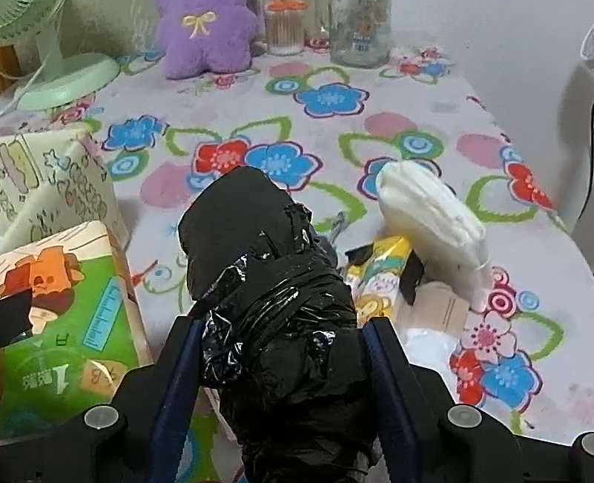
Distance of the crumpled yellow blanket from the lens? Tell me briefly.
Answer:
I'd need a view that shows the crumpled yellow blanket, and this one doesn't.
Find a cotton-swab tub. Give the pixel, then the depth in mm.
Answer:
<285, 24>, 586 mm
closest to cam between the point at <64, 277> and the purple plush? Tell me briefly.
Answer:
Pretty sure it's the point at <64, 277>.
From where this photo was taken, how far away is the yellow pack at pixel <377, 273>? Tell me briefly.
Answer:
245 mm from the camera.
